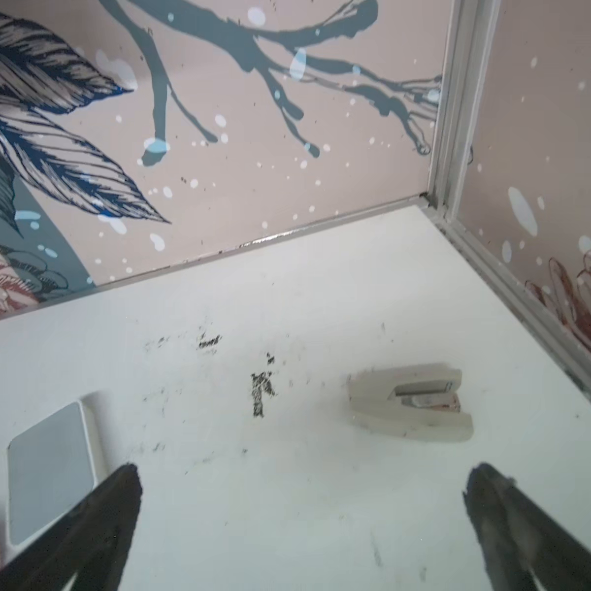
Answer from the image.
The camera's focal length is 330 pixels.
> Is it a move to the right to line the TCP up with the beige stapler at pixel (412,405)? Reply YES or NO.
YES
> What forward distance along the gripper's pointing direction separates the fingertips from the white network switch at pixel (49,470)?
That'd be 13.2 centimeters.
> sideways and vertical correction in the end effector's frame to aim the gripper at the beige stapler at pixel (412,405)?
To line the gripper up with the beige stapler at pixel (412,405) in its own frame, it should move 9.4 centimeters to the right and 12.3 centimeters down.
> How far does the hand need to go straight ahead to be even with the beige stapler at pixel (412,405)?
The beige stapler at pixel (412,405) is 15.0 centimeters ahead.
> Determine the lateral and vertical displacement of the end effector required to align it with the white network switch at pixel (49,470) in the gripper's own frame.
To center the white network switch at pixel (49,470) on the tool axis, the gripper moves 22.1 centimeters to the left and 17.3 centimeters down.
